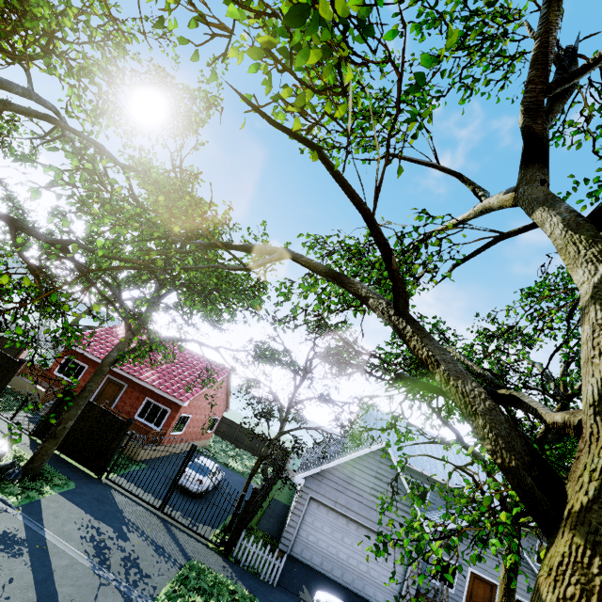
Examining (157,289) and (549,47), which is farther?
(157,289)

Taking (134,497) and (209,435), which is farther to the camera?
(209,435)

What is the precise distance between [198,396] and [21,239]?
19.2m

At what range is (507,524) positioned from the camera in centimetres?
371

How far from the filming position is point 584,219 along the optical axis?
108 inches

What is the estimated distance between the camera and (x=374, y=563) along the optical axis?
1345 centimetres

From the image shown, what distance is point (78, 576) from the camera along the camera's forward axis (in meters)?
8.18

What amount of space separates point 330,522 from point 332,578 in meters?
2.06

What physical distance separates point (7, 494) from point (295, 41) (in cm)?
1470

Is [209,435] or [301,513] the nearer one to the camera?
[301,513]

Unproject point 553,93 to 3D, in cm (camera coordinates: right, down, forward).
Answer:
(308, -253, 368)

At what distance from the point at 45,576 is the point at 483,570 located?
20862mm

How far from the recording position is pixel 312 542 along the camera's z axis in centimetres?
1384

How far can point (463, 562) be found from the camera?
17.1 meters

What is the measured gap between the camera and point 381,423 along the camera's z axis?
83.3 ft

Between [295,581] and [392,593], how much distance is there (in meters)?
4.40

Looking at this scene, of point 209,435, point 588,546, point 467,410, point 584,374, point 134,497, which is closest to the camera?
point 588,546

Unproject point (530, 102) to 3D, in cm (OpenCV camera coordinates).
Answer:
(284, -247, 373)

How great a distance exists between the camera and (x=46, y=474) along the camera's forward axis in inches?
464

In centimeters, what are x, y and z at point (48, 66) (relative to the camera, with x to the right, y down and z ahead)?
(-487, -452, 580)

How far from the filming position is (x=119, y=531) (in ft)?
34.9

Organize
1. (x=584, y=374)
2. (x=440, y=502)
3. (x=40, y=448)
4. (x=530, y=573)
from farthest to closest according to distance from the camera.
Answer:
1. (x=440, y=502)
2. (x=530, y=573)
3. (x=40, y=448)
4. (x=584, y=374)

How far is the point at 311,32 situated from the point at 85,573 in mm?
12797
